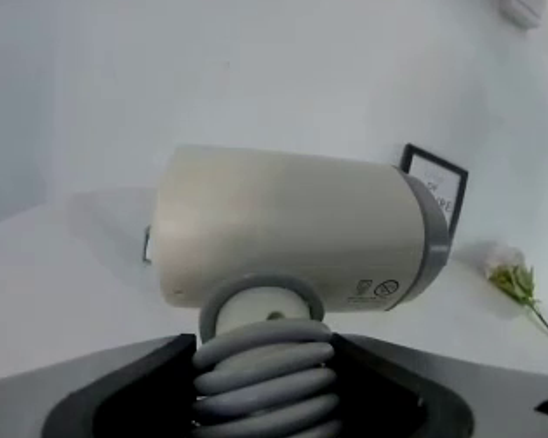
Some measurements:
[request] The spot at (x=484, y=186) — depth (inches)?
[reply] Roughly 19.3 in
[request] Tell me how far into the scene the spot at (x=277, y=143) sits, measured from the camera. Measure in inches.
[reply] Roughly 19.5 in
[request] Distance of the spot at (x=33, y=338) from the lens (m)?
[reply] Roughly 0.129 m
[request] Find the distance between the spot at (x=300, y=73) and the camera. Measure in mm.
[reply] Roughly 445 mm
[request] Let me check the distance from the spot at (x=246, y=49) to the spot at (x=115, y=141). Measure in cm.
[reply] Roughly 34.9 cm
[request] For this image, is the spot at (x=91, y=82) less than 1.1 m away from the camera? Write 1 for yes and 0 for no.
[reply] 1
